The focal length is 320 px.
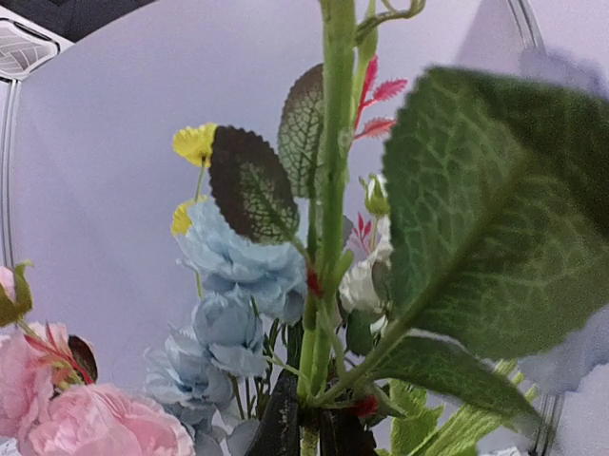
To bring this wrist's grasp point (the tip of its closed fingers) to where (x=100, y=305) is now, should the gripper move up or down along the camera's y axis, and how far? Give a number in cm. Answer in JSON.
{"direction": "down", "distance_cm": 10.8}

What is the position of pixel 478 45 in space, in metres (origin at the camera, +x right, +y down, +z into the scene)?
(0.275, -0.290, 0.413)

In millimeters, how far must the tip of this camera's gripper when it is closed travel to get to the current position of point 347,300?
108

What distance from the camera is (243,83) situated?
48.2 centimetres

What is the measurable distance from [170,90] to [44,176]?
392 millimetres

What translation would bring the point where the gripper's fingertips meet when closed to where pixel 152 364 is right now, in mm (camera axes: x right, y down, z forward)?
(-100, 37, 87)

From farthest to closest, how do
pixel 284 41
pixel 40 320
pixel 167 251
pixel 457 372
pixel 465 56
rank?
pixel 40 320
pixel 167 251
pixel 284 41
pixel 465 56
pixel 457 372

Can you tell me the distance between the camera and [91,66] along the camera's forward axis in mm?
543

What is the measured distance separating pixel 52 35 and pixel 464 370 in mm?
3020

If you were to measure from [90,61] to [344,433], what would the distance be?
2.613ft

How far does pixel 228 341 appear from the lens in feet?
0.497

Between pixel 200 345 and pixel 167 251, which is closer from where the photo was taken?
pixel 200 345

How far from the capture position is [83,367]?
0.120 metres

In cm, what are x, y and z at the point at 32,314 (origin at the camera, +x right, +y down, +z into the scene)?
(-70.0, 22.7, 60.6)

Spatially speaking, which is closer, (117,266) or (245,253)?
(245,253)

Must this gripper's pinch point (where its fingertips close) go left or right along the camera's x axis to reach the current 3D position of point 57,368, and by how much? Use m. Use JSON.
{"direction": "left", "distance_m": 0.110}

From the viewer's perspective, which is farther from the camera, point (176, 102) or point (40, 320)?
point (40, 320)

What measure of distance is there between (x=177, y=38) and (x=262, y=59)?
188mm

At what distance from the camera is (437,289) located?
0.232 feet

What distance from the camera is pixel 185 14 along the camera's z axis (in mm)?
498

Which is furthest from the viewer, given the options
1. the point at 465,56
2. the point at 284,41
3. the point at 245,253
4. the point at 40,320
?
the point at 40,320

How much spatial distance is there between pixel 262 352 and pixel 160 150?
46.7cm

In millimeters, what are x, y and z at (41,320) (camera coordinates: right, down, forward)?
(-659, 235, 599)

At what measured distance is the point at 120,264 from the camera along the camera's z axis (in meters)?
0.537

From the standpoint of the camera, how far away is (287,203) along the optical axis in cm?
9.0

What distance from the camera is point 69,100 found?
55.6 centimetres

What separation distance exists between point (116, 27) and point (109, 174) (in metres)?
0.336
